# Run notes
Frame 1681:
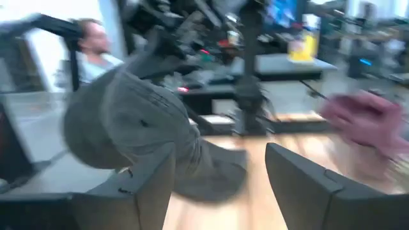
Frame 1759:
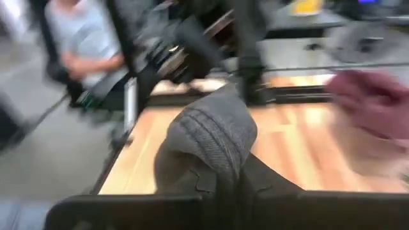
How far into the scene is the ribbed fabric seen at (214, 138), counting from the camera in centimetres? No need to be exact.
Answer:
9 cm
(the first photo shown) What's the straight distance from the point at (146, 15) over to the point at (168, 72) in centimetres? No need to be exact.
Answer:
10 cm
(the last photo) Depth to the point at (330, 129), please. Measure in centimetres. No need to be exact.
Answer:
54 cm
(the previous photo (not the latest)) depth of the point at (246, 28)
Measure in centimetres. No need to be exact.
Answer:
58 cm
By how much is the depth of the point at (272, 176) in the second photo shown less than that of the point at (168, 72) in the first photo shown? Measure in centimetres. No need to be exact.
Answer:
22 cm
